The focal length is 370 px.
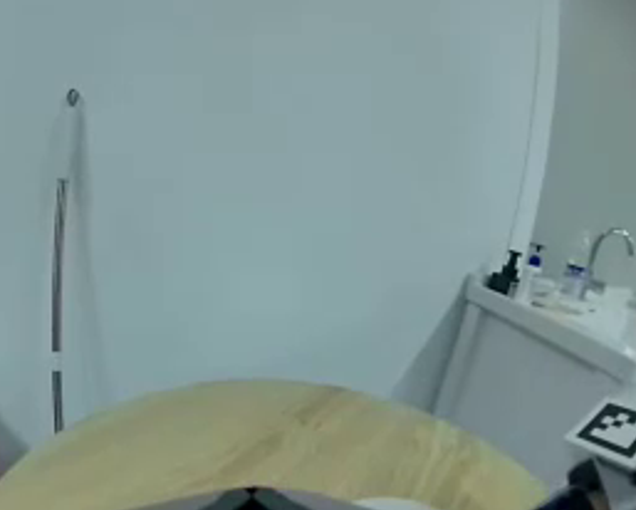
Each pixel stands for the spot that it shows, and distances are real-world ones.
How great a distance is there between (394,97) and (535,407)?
2.588 ft

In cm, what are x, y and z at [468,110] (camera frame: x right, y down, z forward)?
(38.2, -36.6, 92.1)

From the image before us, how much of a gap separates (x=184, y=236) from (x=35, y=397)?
0.521 meters

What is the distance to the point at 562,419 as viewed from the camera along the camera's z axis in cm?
74.0

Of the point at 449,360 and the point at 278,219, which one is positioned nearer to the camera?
the point at 278,219

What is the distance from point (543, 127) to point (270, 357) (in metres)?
0.993

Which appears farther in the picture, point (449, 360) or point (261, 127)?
point (449, 360)

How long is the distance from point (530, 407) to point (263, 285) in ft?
2.322

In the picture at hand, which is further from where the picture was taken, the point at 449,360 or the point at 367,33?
the point at 449,360

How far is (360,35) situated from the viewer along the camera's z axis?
78.4 cm

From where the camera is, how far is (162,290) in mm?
734

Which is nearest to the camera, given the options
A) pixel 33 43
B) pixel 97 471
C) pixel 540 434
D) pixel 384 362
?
pixel 97 471

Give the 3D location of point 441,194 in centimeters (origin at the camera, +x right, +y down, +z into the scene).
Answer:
(30.8, -15.3, 93.7)

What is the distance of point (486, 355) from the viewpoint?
3.176 feet

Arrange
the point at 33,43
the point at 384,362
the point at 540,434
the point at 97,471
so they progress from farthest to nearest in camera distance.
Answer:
1. the point at 384,362
2. the point at 540,434
3. the point at 33,43
4. the point at 97,471

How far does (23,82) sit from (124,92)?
7.95 inches

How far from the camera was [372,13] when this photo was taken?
0.783 m

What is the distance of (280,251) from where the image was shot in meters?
0.815

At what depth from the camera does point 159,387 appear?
76.9 cm

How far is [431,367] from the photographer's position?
1054 mm

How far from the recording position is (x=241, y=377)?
33.05 inches

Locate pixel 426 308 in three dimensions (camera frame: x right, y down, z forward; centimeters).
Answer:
(29.4, 13.8, 99.8)

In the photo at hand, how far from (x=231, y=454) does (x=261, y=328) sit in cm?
48.9
